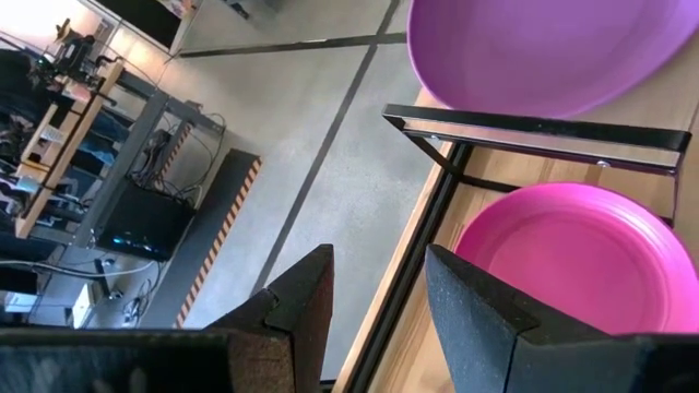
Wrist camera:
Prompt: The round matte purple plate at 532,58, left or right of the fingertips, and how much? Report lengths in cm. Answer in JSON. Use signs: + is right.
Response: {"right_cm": 13.3}

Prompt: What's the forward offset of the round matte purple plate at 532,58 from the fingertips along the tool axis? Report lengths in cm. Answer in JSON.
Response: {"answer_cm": 20.5}

